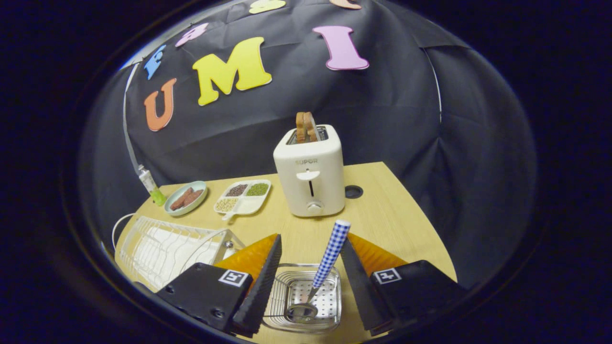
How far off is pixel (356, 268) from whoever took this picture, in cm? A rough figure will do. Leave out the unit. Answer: 9
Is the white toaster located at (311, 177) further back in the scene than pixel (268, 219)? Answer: No
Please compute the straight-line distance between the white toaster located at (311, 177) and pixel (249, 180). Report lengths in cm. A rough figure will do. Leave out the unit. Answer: 31
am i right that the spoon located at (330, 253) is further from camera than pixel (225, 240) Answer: No
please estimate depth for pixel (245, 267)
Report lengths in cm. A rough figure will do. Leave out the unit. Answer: 8
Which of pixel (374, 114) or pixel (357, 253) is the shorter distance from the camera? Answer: pixel (357, 253)
